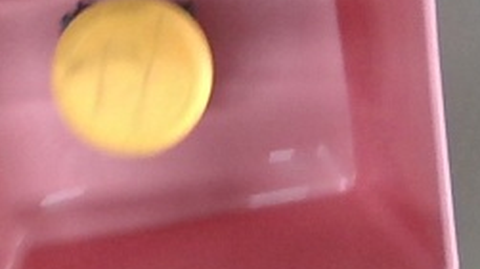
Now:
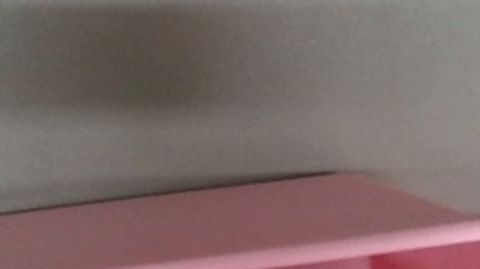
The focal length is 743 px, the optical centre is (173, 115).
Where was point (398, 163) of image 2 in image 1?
out of view
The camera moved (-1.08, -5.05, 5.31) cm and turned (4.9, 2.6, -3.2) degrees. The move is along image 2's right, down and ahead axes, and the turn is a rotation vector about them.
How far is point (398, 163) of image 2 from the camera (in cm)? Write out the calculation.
Match in image 1: out of view, so can't triangulate
Depth by eye ≈ 20.5 cm
